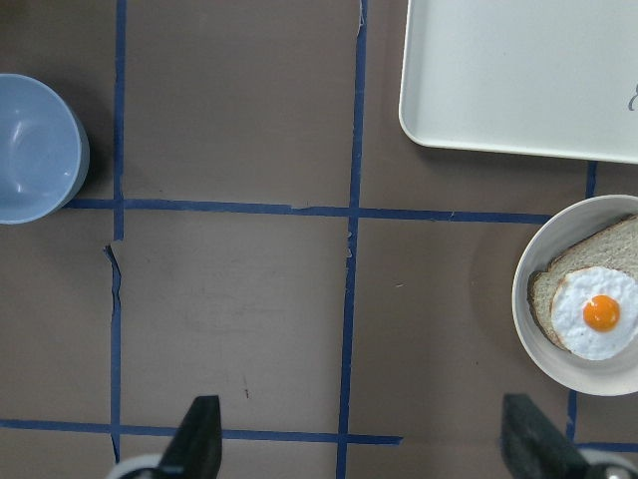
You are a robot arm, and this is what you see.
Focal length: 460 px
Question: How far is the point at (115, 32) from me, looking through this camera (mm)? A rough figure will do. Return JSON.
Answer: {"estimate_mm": 465}

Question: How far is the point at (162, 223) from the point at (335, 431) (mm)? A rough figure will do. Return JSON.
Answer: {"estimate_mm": 285}

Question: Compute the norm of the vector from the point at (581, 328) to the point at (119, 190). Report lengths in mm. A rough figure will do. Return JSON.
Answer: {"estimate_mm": 486}

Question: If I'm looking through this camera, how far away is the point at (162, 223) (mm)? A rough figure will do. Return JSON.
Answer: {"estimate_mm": 477}

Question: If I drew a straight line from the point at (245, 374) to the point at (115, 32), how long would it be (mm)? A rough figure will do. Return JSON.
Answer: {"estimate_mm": 375}

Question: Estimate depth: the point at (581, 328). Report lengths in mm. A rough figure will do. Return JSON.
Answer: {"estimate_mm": 454}

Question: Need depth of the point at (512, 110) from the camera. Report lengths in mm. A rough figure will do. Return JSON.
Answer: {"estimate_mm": 467}

